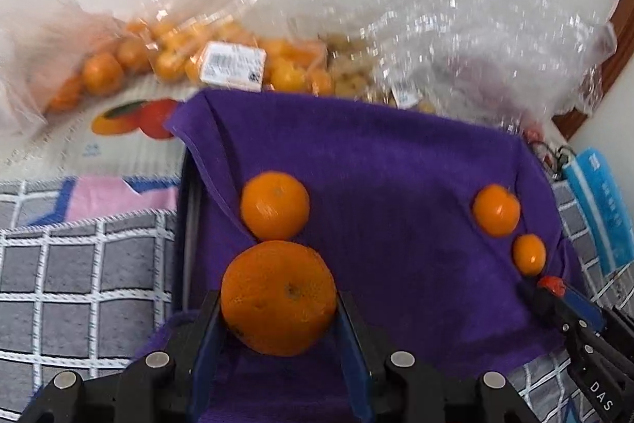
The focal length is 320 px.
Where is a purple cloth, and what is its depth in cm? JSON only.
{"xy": [391, 180], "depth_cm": 23.4}
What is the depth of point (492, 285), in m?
0.20
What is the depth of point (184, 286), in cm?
15.3
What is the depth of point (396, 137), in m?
0.24
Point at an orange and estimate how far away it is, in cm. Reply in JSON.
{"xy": [276, 287], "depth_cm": 9.9}
